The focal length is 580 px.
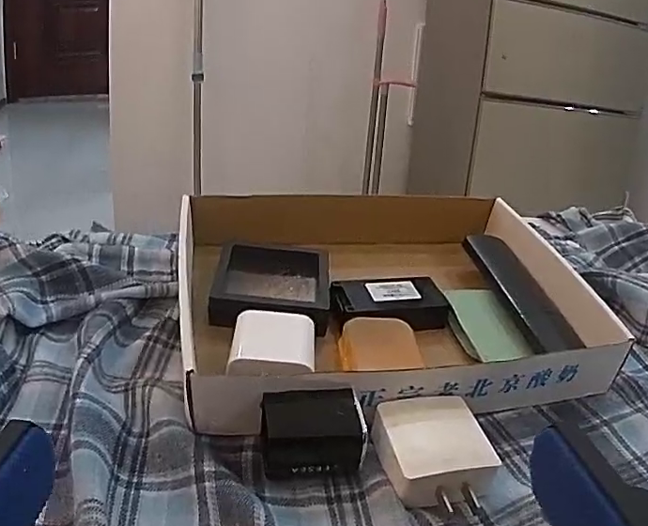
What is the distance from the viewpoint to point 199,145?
5.492 ft

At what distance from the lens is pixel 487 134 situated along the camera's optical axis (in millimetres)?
1351

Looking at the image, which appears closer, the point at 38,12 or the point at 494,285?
the point at 494,285

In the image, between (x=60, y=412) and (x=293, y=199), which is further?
(x=293, y=199)

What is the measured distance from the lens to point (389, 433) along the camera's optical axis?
240mm

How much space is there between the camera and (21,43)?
363.8cm

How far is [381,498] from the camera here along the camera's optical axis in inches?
8.97

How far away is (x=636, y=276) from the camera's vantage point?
1.358 feet

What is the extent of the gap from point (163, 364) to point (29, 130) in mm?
3505

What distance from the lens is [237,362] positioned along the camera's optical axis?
265mm

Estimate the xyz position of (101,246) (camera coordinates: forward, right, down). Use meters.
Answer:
(0.370, -0.150, -0.011)

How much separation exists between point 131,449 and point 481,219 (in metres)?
0.311

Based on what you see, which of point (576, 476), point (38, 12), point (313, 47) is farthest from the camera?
point (38, 12)

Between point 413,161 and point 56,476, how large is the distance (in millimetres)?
1668

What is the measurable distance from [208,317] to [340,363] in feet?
0.260

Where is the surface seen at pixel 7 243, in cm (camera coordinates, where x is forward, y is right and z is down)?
(34.5, -21.2, -1.3)

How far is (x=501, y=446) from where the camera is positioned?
265 mm

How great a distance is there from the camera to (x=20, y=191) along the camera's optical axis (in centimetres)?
234.5

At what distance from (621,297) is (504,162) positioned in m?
1.091

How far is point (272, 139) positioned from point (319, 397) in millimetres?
1546

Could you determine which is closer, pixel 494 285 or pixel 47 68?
pixel 494 285

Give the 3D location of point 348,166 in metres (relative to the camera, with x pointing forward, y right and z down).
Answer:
(1.800, 0.079, -0.302)

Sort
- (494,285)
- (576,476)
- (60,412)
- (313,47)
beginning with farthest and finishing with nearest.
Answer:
(313,47), (494,285), (60,412), (576,476)
